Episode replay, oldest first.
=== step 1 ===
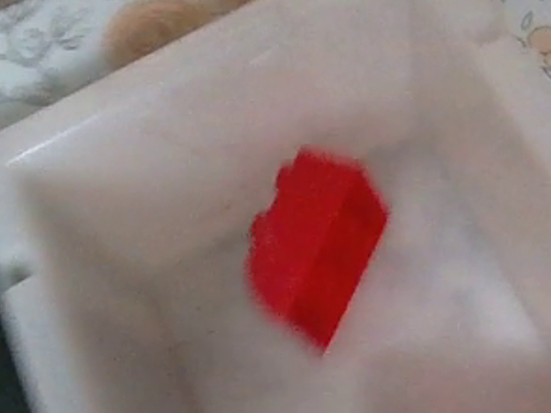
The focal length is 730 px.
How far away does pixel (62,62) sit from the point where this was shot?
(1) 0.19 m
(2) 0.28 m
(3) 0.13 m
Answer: 2
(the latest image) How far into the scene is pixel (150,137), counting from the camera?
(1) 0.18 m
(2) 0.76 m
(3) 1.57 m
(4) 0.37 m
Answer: 1
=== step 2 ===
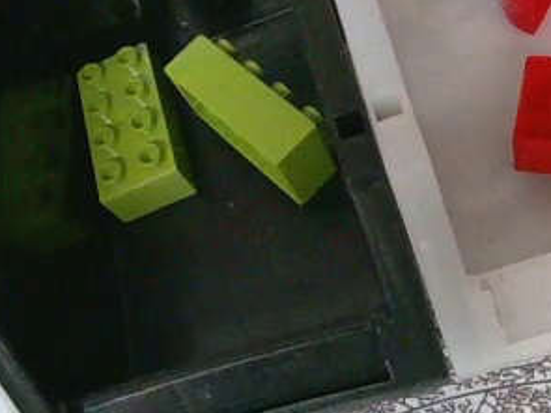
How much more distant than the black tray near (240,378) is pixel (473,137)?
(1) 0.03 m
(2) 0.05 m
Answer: 2
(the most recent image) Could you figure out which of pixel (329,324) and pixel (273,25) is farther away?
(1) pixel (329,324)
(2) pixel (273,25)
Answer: 2
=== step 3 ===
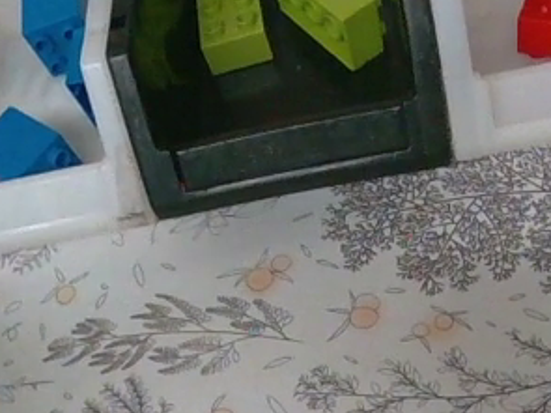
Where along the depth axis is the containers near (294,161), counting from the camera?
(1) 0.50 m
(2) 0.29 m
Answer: 2
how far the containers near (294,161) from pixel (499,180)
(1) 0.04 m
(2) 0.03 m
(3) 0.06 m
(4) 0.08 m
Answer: 4
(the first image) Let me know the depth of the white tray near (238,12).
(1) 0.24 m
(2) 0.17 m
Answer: 2
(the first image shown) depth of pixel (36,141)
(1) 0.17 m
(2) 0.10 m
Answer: 1
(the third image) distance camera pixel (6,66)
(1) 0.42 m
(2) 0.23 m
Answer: 1
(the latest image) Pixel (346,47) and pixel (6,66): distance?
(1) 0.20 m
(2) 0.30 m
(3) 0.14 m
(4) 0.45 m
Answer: 1
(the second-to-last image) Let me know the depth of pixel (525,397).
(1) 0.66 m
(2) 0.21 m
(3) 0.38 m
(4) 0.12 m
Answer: 2
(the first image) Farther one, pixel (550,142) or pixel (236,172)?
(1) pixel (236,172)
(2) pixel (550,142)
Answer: 1
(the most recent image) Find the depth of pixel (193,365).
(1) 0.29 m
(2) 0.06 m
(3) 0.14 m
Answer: 1
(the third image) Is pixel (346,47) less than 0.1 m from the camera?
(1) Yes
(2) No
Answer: 2
